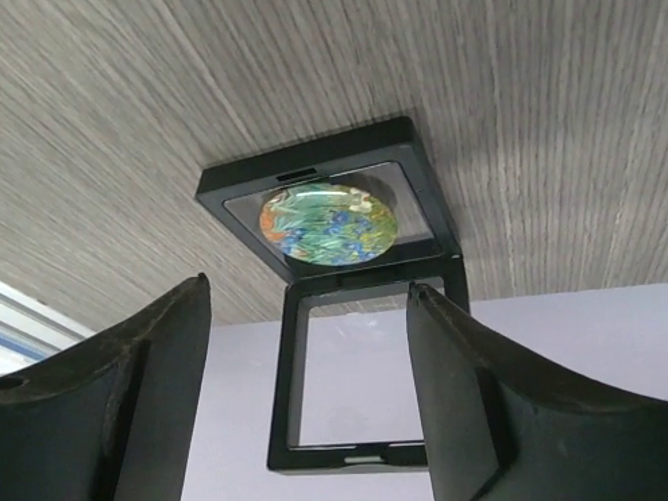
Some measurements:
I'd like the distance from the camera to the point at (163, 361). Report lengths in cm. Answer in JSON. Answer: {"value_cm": 10.2}
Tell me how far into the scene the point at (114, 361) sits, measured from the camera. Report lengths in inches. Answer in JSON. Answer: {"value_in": 3.3}
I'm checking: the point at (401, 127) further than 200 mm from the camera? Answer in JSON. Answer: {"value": false}
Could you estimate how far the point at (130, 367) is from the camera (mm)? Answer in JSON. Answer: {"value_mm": 85}
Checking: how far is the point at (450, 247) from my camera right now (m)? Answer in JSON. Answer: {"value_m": 0.187}
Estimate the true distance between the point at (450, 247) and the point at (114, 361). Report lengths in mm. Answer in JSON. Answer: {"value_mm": 129}
